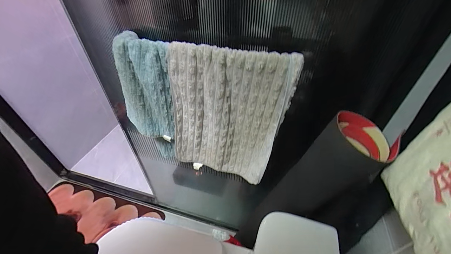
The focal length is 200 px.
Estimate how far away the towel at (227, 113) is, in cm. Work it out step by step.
Endpoints: (251, 51), (251, 184)
True size ≈ 36.2 cm
Apparent size = 184 − 51 = 133 px
Distance = focal length × true size / apparent size = 200 × 36.2 / 133 = 54.4 cm
